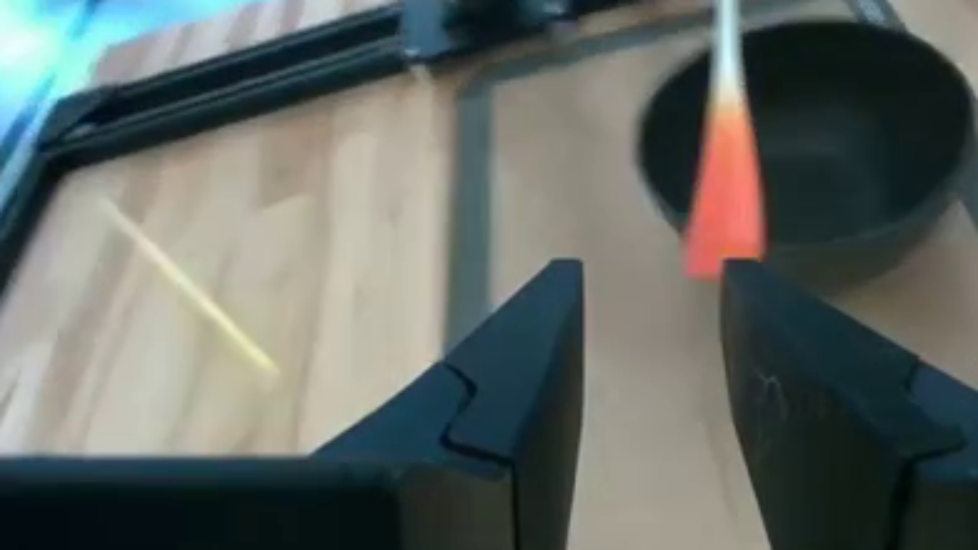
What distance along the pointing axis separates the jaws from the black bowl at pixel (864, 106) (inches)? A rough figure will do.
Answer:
12
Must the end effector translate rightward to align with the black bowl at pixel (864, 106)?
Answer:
Yes.
